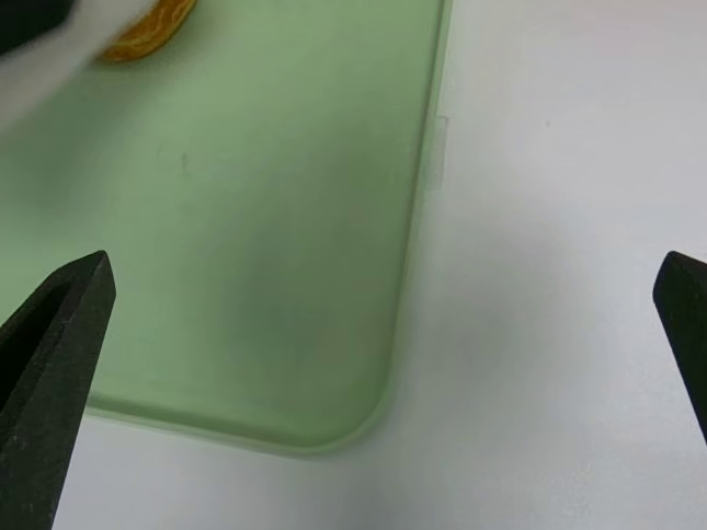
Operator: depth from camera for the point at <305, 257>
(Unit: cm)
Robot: Approx. 28.8cm.
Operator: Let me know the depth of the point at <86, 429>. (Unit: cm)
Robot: Approx. 29.5cm.
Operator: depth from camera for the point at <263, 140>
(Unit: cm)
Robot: Approx. 30.5cm.
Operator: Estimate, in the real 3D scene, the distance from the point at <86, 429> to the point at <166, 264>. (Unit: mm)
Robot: Approx. 79mm.
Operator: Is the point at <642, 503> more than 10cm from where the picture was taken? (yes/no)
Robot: Yes.
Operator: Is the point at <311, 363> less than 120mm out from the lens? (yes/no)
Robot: No.
